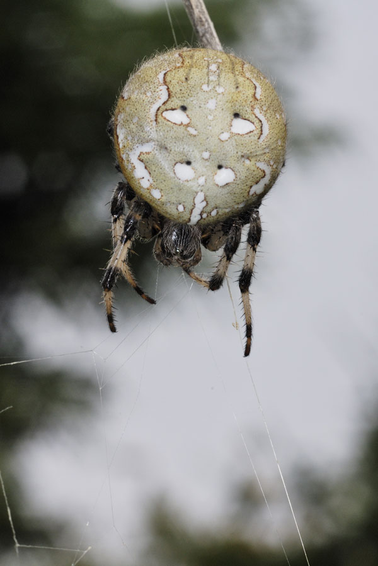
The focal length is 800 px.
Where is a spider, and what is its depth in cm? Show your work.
Location: (193, 166)
Opposite edges: (114, 330), (213, 51)
Apparent span = √((213 - 114)² + (330 - 51)²) = 296 px
Physical span ≈ 2.0 cm
Depth = focal length × physical span / apparent span = 800 × 2.0 / 296 = 5.4 cm
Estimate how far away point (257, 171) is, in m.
0.054
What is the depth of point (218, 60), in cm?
5.4
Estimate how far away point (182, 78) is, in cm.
5.3
